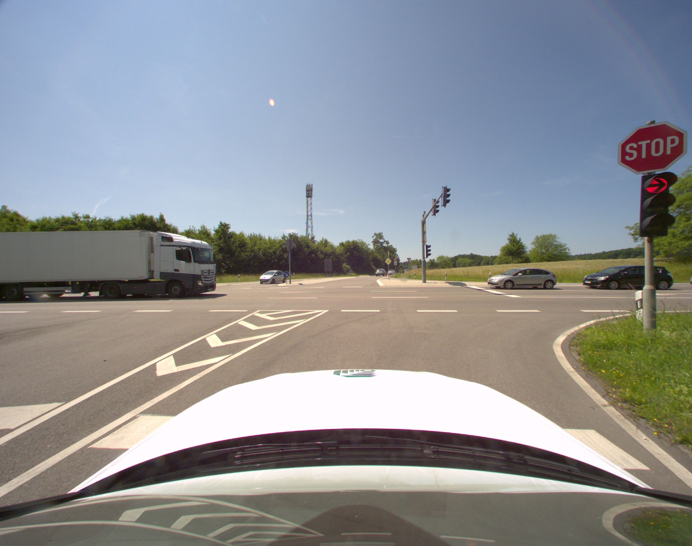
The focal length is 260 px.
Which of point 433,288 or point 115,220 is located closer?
point 433,288

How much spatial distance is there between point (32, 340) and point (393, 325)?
29.1ft

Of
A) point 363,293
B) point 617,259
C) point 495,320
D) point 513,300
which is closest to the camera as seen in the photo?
point 495,320

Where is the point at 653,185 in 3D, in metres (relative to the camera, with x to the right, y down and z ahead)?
(5.58, -1.56, 4.76)

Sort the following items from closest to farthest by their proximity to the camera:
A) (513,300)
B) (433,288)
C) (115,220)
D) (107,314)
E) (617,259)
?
(107,314) → (513,300) → (433,288) → (617,259) → (115,220)

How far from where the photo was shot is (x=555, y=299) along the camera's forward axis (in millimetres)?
12653

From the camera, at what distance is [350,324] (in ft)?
24.8

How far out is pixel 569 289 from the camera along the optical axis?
57.4ft

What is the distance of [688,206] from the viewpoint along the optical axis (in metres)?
34.0

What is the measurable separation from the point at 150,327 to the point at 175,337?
6.68 feet

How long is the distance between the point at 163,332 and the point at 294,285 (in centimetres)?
1736

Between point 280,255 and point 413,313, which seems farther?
point 280,255

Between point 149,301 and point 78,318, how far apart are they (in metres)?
5.12

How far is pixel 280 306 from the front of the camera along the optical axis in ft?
36.8

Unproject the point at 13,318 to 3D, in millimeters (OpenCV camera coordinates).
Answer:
(-12043, 1678, 9249)

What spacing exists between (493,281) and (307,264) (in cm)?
4872

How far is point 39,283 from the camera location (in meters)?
16.3

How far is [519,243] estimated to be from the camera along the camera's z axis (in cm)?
7493

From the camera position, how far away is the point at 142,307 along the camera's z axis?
1174cm

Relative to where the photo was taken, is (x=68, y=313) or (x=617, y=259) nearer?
(x=68, y=313)

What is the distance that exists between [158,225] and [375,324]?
2242 inches

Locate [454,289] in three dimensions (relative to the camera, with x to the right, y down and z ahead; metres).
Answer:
(7.25, 1.24, 18.17)

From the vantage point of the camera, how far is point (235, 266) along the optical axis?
50.4 metres
